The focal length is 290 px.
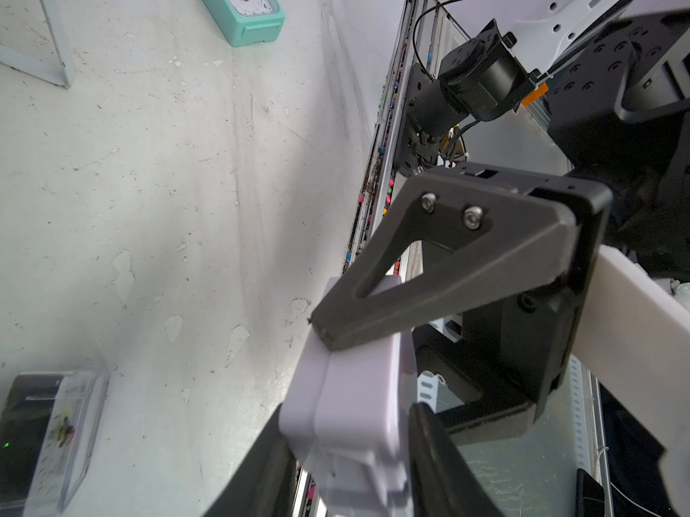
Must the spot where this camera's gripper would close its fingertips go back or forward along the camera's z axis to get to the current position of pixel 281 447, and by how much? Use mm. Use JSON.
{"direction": "back", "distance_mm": 23}

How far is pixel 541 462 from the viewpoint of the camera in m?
0.424

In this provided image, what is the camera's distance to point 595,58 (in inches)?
6.40

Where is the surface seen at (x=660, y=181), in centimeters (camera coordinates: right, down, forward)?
(14.8, -3.4, 12.9)

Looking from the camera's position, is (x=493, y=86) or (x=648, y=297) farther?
(x=493, y=86)

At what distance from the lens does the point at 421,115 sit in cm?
39.9

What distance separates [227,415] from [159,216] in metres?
0.154

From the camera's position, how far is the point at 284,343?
0.262 metres

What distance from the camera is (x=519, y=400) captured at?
12.3cm

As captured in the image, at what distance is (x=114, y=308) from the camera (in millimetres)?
207

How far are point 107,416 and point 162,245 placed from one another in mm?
111

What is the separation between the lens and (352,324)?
8.3 cm

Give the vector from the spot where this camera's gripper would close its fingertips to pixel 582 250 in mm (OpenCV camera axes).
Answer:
(79, -52, 2)

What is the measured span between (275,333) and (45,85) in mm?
237

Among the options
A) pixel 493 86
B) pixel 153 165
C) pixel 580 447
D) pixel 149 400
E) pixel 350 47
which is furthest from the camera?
pixel 580 447

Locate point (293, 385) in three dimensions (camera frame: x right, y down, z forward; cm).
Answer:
(-1.4, 3.3, 8.1)

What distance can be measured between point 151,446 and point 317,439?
0.194 m

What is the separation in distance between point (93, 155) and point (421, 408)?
0.269 m

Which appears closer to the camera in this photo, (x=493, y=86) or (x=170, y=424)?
(x=170, y=424)

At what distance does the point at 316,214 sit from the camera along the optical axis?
0.309m

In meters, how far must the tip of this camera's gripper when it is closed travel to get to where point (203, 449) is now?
0.179

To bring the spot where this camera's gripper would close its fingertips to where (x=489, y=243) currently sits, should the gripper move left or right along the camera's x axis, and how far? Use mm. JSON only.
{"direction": "right", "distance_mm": 39}

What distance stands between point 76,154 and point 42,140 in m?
0.018

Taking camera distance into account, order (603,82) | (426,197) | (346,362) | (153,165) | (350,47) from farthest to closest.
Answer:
1. (350,47)
2. (153,165)
3. (603,82)
4. (426,197)
5. (346,362)

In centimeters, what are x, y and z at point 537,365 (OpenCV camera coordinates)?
(7.9, 4.1, 11.6)

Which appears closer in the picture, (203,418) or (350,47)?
(203,418)

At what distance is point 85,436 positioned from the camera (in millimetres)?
167
